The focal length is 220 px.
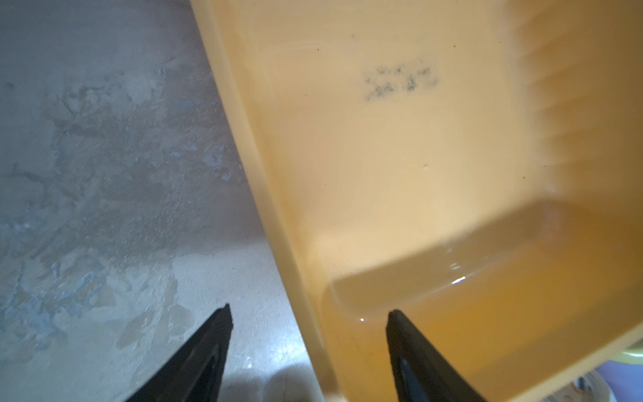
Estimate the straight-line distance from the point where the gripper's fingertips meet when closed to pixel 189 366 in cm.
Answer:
4.7

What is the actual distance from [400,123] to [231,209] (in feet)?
0.450

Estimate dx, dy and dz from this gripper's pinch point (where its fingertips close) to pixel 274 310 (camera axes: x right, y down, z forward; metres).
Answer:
(-0.027, 0.026, 0.063)

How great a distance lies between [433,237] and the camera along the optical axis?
17.0 cm

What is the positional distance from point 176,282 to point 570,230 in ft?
1.014

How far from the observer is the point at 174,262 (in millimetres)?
150

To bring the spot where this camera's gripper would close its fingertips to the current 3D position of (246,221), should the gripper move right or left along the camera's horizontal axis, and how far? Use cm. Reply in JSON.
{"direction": "left", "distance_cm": 4.6}

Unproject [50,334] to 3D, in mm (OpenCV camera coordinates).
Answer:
(-163, 81, 139)

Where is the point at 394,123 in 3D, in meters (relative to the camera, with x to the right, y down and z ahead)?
(0.061, -0.051, 0.169)

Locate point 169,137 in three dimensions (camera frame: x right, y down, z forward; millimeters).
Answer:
(-97, -37, 151)

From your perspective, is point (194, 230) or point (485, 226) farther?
point (485, 226)

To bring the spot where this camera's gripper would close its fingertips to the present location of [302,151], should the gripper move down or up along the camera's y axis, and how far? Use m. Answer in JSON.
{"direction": "up", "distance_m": 0.080}

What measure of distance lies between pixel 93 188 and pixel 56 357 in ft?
0.332

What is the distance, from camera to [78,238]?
14.3 cm

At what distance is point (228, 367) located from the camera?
0.505 ft

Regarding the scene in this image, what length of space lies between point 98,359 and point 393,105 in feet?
0.841

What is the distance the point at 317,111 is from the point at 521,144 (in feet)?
0.558

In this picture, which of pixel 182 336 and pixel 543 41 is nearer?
pixel 182 336

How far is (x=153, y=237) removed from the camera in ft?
0.488

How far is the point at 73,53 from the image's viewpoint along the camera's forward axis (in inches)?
5.68

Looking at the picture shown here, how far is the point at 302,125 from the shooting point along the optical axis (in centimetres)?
16.1

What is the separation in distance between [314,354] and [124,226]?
0.141 meters

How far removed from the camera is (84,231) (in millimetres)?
143

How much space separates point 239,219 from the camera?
157 millimetres
